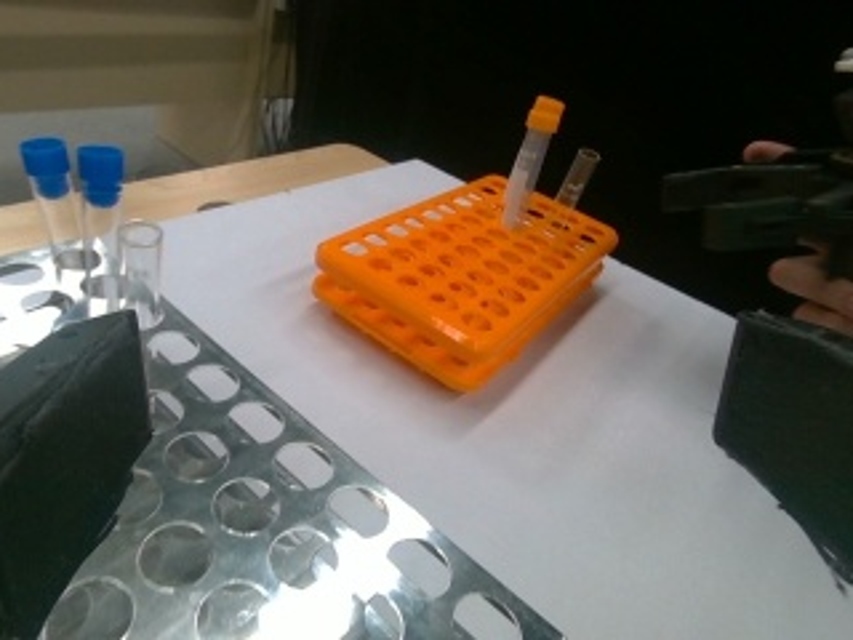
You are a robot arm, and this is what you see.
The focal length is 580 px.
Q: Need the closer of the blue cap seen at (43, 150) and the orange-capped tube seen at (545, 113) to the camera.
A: The blue cap is the nearer one.
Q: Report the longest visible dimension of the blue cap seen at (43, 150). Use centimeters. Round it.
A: Probably 2 cm.
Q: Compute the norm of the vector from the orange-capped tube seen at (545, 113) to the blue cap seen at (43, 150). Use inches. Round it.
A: Straight line: 12 in.
